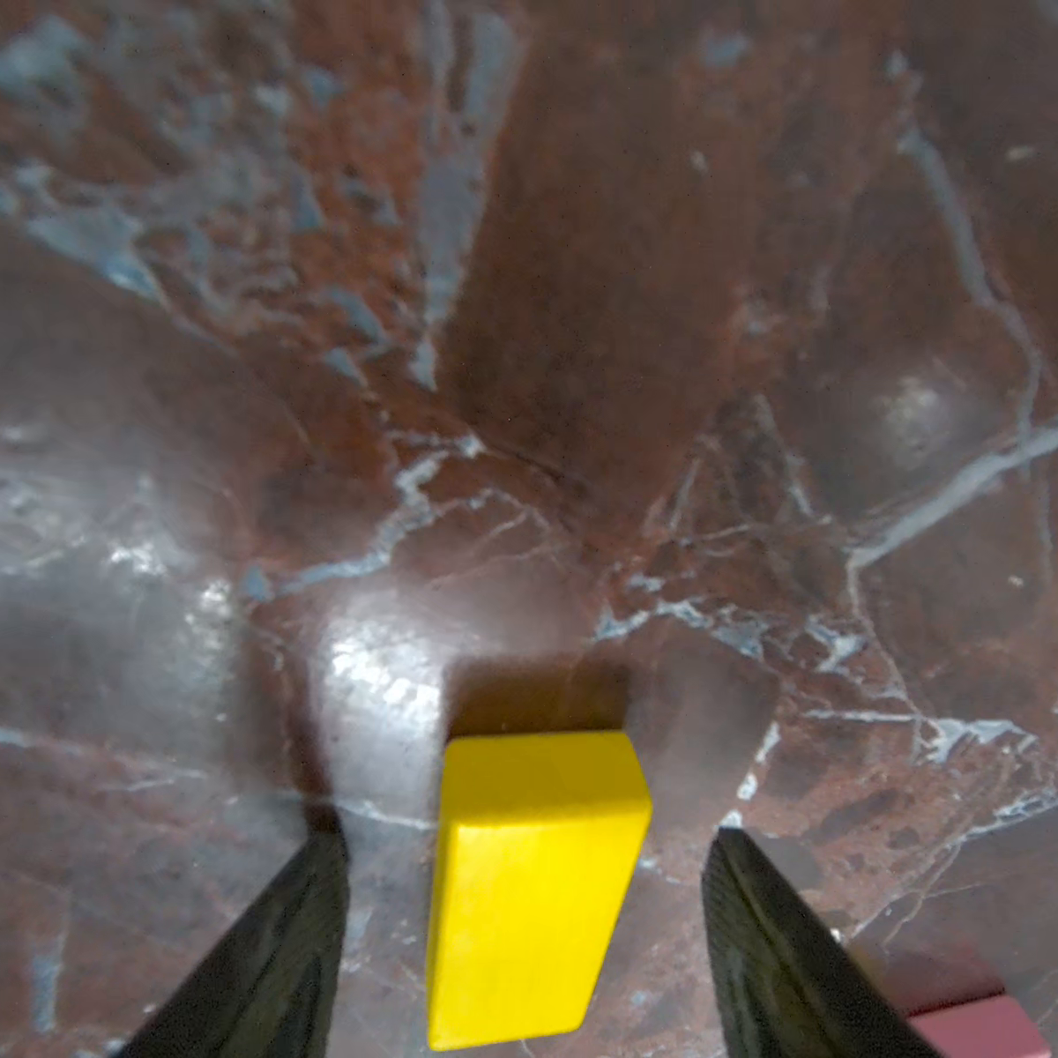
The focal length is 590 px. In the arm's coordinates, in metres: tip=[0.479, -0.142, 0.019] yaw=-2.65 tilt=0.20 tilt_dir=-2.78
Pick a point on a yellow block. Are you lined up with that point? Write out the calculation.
Yellow block: at (544, 799)
Spot straight below the gripper: (527, 862)
Error right in the picture ~ 0.001 m
Error up in the picture ~ 0.020 m
Picture right, in the arm's axes = (cos(yaw), sin(yaw)) = (cos(-2.65), sin(-2.65)) = (-0.882, -0.472)
Picture up, in the arm's axes = (-sin(yaw), cos(yaw)) = (0.472, -0.882)
Move = error right * picture right + error up * picture up = 0.001 * (-0.882, -0.472) + 0.020 * (0.472, -0.882) = (0.009, -0.018) m
Target = tip + move = (0.479, -0.142) + (0.009, -0.018) = (0.488, -0.160) m
Length of the move = sqrt(0.009**2 + (-0.018)**2) = 0.02012 m
Lined up (within 0.02 m)? 0.02012 >= 0.02, so no
